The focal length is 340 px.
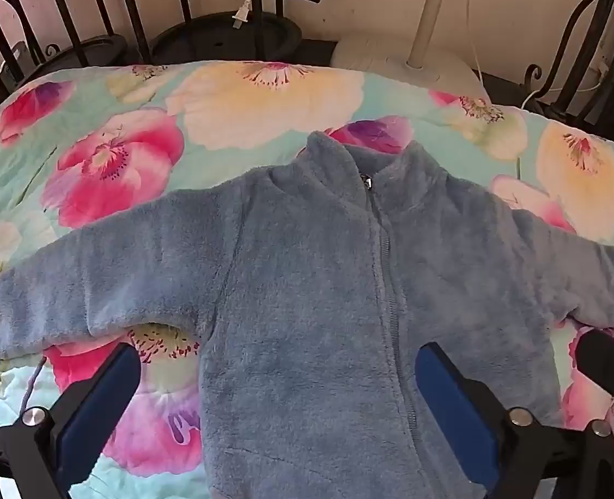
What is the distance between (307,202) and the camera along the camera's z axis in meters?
0.33

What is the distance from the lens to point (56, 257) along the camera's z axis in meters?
0.27

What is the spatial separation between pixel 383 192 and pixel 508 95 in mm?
650

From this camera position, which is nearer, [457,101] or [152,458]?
[152,458]

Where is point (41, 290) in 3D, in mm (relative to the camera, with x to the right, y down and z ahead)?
(-261, 40, 254)

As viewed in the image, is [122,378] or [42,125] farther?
[42,125]

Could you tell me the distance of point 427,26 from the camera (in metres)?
0.52

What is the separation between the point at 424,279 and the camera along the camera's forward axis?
30.3 cm

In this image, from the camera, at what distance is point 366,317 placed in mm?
283

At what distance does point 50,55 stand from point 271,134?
100.3cm

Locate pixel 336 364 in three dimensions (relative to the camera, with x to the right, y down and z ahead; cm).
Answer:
(2.5, 9.3, 26.1)

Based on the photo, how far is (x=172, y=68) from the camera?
1.427 feet

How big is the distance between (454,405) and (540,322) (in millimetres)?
280

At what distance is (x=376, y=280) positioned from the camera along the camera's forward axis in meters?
0.30

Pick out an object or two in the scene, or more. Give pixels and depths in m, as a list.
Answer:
- floral quilt [89, 157]: 0.354 m

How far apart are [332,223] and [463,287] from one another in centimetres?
14.4

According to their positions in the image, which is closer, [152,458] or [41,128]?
[152,458]

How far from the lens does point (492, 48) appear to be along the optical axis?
0.68 m
